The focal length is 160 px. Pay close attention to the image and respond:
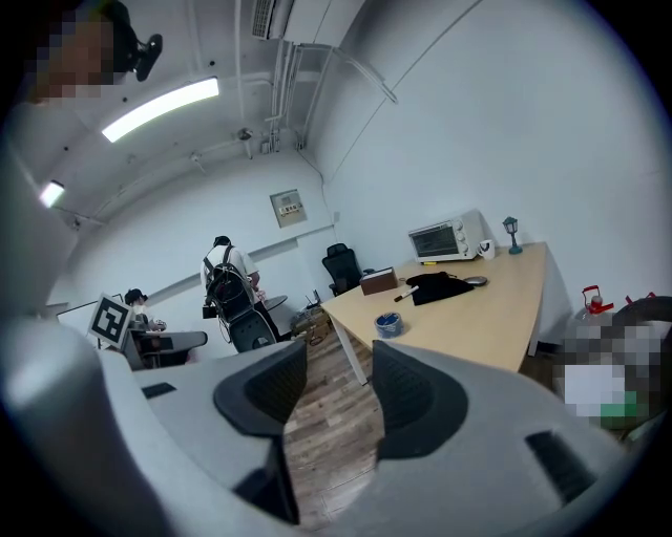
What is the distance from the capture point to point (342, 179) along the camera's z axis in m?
2.036

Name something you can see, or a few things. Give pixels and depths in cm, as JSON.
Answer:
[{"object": "tape", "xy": [389, 325], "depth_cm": 45.1}]

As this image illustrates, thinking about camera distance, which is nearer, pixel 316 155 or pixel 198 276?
pixel 198 276

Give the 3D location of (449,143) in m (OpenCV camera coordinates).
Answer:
(0.726, -0.777, 0.738)

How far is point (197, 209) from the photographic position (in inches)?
75.35

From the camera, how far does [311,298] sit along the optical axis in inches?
98.86

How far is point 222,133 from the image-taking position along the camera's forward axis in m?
1.565

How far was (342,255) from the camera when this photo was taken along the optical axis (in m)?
2.457

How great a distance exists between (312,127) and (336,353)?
317.7cm

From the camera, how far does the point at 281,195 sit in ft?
7.783

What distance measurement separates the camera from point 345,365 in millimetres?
1384

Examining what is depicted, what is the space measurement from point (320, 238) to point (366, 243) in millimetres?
826

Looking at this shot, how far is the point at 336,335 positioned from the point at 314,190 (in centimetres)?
230.8

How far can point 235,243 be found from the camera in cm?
212.3

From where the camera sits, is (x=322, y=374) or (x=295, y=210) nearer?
(x=322, y=374)

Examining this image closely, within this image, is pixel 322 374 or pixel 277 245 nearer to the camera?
pixel 322 374

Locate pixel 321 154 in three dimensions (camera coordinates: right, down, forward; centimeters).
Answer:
(-24.1, -173.7, 221.7)

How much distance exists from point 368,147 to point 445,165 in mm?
868
